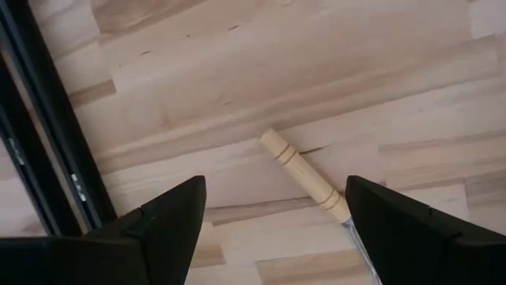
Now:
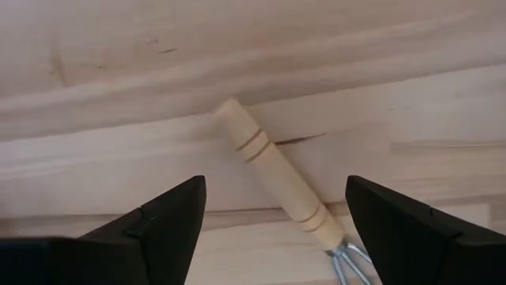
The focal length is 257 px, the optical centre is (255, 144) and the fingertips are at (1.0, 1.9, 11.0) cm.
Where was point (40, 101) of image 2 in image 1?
[156, 140]
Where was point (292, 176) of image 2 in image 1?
[312, 173]
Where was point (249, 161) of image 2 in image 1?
[282, 166]
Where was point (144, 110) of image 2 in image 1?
[215, 139]
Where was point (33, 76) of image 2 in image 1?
[152, 126]
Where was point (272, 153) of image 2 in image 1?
[298, 159]
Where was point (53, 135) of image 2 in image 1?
[162, 160]
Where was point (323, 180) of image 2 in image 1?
[335, 175]
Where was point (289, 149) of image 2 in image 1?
[310, 156]
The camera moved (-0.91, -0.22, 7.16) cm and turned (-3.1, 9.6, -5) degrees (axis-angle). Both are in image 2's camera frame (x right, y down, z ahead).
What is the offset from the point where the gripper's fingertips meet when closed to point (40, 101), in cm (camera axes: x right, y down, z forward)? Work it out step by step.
Same point in image 1: (156, 140)
Lens distortion: small
Without the rotation = (156, 140) rotated by (3.1, -9.6, 5) degrees = (104, 114)
Parallax in x = 104 - 40 = 64 px
Pixels from centre = 104 - 255 = -151 px
Depth = (focal length * move right - pixels from centre * move ahead) / parallax = (257 * (-0.91) - (-151) * 7.16) / 64 = (-233.87 - (-1081.16)) / 64 = 847.29 / 64 = 13.2 cm
Right of the camera ~ -11.2 cm
Down from the camera ~ -2.2 cm
Offset = (right, down, depth) - fingertips = (-11.2, -2.2, 13.2) - (1.0, 1.9, 11.0) = (-12.2, -4.1, 2.2) cm
Between the fingers? no
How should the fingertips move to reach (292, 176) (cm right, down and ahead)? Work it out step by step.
Same point in image 1: (312, 173)
Lens distortion: small
Without the rotation = (312, 173) rotated by (3.1, -9.6, 5) degrees = (266, 161)
Parallax in x = 266 - 292 = -26 px
Pixels from centre = 266 - 255 = 11 px
Depth = (focal length * move right - pixels from centre * move ahead) / parallax = (257 * (-0.91) - 11 * 7.16) / (-26) = (-233.87 - 78.76) / (-26) = -312.63 / (-26) = 12.0 cm
Right of the camera = (x - centre x) * depth / focal length = (292 - 255) * 12.0 / 257 = 1.7 cm
Down from the camera = (y - centre y) * depth / focal length = (176 - 144) * 12.0 / 257 = 1.5 cm
Offset = (right, down, depth) - fingertips = (1.7, 1.5, 12.0) - (1.0, 1.9, 11.0) = (0.7, -0.4, 1.0) cm
Between the fingers? maybe
